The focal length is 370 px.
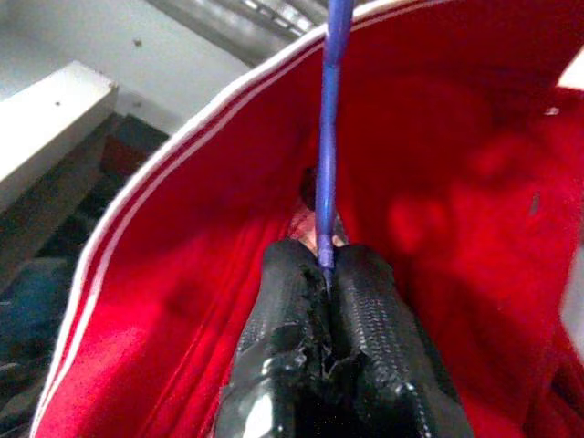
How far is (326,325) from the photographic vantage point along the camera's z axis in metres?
0.066

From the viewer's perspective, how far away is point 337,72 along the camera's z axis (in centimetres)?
8.4

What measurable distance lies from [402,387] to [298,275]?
0.091 feet

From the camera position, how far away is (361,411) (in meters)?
0.056

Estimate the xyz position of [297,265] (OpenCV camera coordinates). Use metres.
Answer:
(0.000, 0.010, 0.075)

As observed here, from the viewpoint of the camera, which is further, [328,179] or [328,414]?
[328,179]

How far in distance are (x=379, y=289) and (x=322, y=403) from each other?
2.3 cm

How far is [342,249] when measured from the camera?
85 millimetres

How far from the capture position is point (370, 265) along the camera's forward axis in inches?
3.02

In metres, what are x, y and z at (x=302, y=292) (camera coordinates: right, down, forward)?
(0.001, 0.014, 0.068)

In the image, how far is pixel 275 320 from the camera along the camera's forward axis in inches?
2.47

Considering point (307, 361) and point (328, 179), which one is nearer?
point (307, 361)

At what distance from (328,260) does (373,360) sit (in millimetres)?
28

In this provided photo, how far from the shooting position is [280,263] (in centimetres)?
7.7

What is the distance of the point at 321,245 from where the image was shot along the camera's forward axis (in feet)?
0.279

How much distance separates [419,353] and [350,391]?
12 mm

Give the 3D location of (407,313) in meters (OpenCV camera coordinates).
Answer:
(0.020, 0.018, 0.067)

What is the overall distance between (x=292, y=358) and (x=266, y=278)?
0.021m

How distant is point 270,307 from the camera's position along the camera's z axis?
6.6cm
